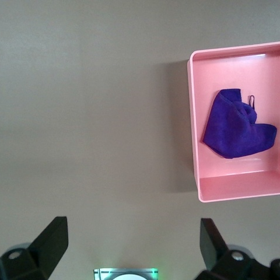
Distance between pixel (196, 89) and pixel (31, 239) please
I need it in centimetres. approx 62.4 centimetres
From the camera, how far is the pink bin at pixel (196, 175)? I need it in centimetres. Estimated at 49.0 centimetres.
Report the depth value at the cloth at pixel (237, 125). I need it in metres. I'd estimate 0.510 metres.
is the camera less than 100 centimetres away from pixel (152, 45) yes
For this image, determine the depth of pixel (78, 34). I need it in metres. Approximately 0.507 metres.
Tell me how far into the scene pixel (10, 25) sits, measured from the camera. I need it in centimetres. 50.9 centimetres, roughly.
